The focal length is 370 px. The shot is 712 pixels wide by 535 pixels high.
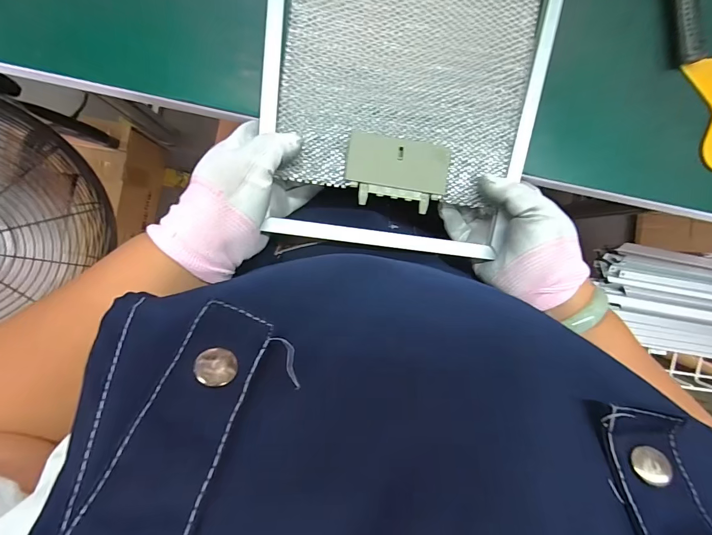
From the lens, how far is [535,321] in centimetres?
21.3

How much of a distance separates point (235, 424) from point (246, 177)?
0.171 metres

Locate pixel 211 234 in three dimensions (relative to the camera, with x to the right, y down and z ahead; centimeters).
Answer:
(-9.7, -2.2, 24.8)

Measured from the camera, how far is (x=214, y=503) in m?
0.108

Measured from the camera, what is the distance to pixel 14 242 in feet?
1.891

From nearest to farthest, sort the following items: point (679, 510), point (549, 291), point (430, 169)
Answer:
point (679, 510), point (549, 291), point (430, 169)

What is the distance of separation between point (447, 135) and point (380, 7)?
11.4 cm

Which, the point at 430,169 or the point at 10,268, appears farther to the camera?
the point at 10,268

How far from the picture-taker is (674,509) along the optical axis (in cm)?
13.7

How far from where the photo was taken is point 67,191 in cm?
64.5

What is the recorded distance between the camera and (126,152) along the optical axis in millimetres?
833

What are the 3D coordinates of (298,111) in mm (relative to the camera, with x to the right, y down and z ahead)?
(-46, -125, 295)

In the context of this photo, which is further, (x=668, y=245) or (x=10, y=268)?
(x=668, y=245)

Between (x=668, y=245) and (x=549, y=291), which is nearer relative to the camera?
(x=549, y=291)

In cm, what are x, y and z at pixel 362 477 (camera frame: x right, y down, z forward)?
(0.2, 7.3, 12.8)

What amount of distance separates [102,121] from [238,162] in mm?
779

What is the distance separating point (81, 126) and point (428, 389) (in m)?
0.894

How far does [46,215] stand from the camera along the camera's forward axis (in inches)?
24.09

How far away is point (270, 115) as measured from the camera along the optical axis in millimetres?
290

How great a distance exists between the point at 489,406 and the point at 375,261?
0.379ft

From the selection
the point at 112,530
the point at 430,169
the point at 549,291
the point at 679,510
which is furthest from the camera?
the point at 430,169

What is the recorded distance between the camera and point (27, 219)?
585 mm

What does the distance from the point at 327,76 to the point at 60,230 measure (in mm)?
599
